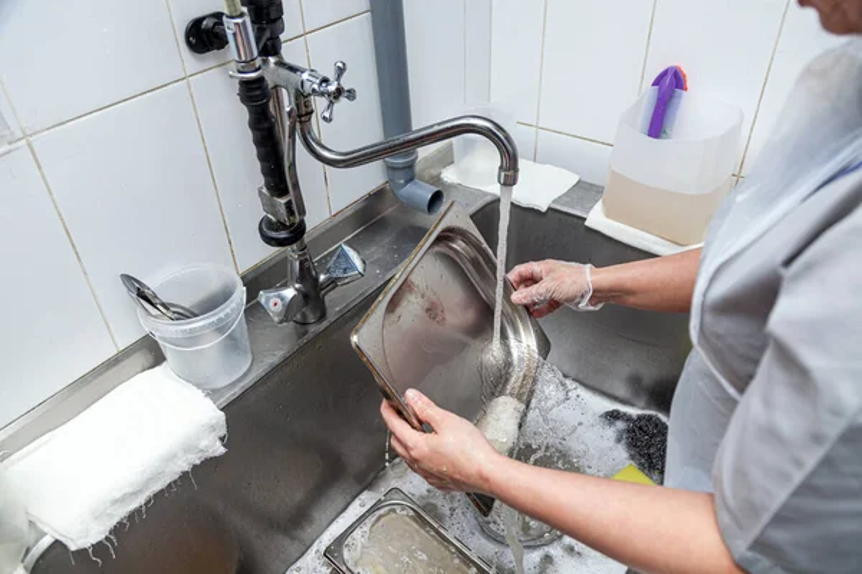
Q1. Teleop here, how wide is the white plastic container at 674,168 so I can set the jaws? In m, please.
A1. 0.185 m

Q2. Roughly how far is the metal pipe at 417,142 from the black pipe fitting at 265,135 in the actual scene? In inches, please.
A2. 7.4 in

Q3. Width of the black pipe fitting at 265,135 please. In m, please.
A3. 0.032 m

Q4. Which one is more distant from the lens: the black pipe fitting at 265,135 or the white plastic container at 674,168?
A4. the white plastic container

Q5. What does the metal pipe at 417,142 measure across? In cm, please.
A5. 2.3 cm

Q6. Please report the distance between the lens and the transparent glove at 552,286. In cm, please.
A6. 102.6 cm

